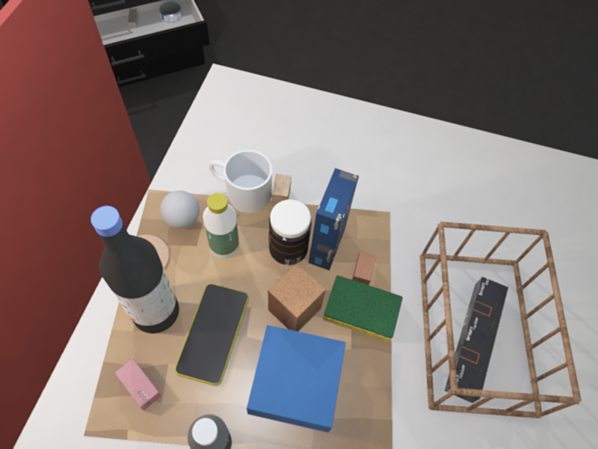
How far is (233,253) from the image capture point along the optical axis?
0.892m

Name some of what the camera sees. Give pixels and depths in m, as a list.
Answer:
- bottle (134, 274): 0.655 m
- box (297, 379): 0.754 m

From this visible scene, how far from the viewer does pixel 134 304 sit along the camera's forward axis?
0.712 meters

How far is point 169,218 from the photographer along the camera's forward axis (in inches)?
34.38

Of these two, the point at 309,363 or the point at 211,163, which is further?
the point at 211,163

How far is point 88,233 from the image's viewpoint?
53.44 inches

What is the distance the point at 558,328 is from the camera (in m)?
0.751

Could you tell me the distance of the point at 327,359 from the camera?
0.770 meters

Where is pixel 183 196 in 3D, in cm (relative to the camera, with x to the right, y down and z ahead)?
(-19.5, -4.7, 87.8)

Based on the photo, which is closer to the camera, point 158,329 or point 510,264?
point 158,329

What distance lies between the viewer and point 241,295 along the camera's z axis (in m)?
0.856

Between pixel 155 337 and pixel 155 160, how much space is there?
129.0 cm

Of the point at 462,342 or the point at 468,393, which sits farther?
the point at 462,342

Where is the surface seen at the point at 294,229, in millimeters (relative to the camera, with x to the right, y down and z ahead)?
(-7, 7, 802)

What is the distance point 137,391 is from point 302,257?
1.084ft

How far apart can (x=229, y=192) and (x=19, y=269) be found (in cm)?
53.1

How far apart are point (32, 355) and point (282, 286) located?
80.0 cm

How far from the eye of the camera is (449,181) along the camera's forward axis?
100.2 cm
